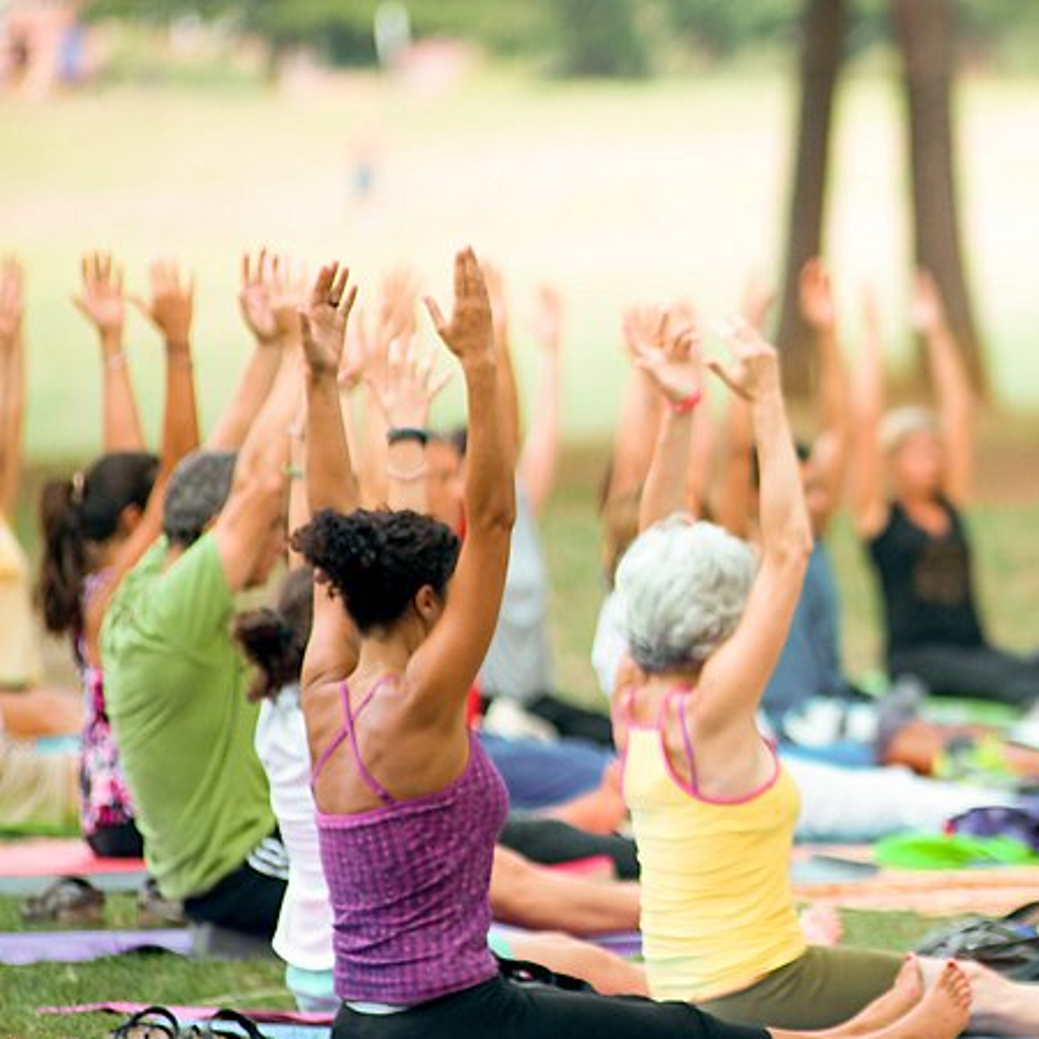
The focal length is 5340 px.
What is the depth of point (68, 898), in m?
15.570
